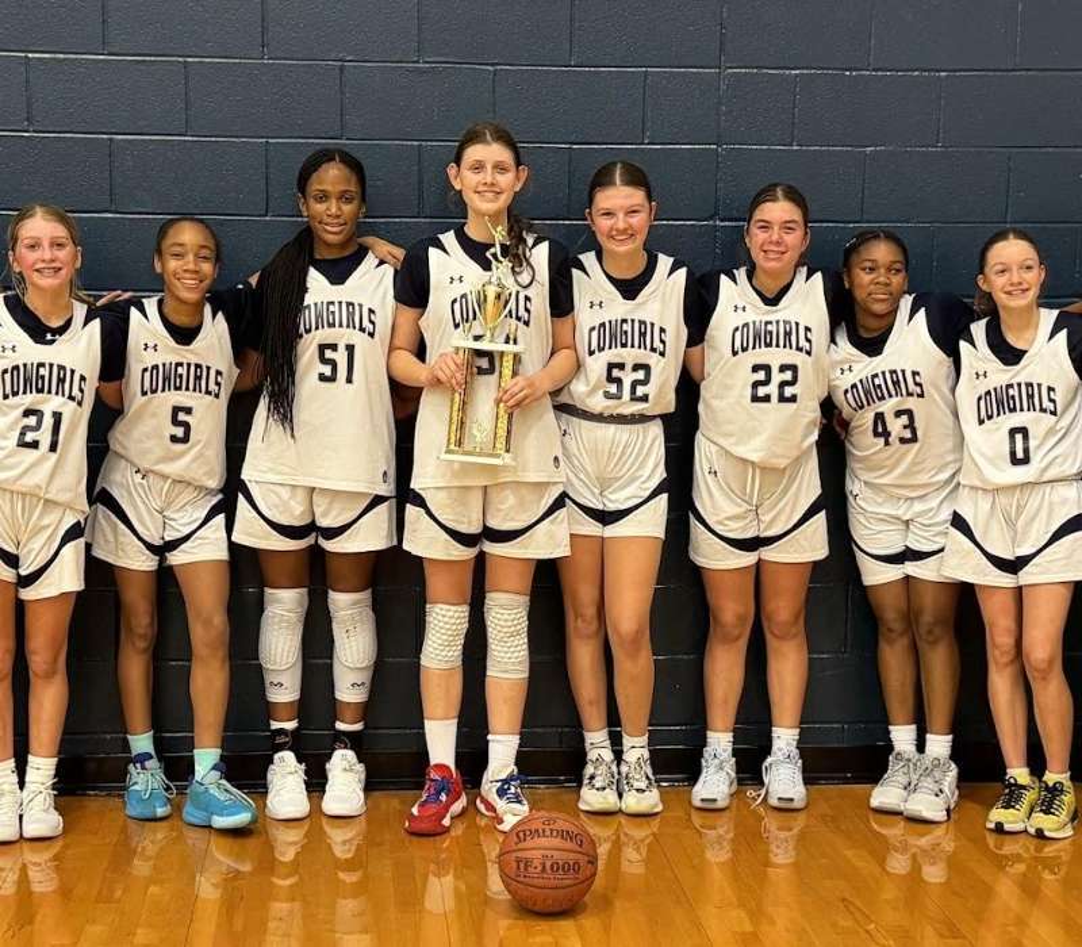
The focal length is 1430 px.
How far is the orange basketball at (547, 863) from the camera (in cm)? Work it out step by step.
Edges: (547, 811), (547, 916)
True size ~ 21.6 cm
Apparent size = 916 - 811 = 105 px
Depth = focal length * true size / apparent size = 1430 * 21.6 / 105 = 294.2 cm
